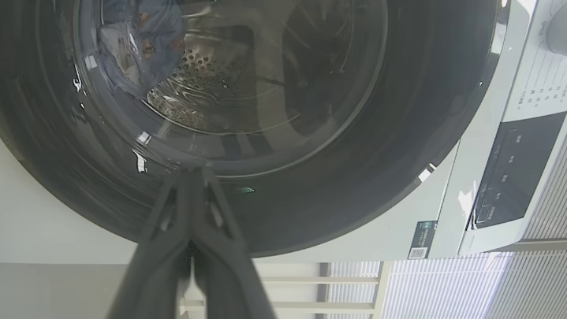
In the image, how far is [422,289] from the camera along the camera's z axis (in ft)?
6.205

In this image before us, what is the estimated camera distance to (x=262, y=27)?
1.279 ft

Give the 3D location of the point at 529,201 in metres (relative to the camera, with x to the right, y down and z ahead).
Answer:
(0.291, 0.049, 0.524)

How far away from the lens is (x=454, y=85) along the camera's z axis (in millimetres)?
378

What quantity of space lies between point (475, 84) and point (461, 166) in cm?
12.7

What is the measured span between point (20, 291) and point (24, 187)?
445 mm

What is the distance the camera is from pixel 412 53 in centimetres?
37.5

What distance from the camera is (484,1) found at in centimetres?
34.2

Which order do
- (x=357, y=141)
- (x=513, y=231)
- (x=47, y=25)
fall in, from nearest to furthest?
(x=47, y=25)
(x=357, y=141)
(x=513, y=231)

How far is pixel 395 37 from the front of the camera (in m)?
0.377

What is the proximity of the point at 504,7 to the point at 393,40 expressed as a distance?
8.8cm

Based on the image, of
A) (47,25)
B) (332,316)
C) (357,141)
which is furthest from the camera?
(332,316)

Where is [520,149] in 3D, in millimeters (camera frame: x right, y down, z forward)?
(258, -12, 478)

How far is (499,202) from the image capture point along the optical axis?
0.516 meters

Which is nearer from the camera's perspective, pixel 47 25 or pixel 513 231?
pixel 47 25

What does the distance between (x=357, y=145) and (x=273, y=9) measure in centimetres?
16.5

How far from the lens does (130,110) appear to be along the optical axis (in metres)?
0.416

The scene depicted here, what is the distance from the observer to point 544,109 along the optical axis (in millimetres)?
454

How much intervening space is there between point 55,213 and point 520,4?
55.5cm

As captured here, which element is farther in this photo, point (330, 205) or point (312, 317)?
point (312, 317)

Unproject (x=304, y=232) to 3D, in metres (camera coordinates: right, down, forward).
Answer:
(0.022, 0.083, 0.454)

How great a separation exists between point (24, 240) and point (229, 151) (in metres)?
0.318

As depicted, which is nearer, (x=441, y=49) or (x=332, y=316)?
(x=441, y=49)
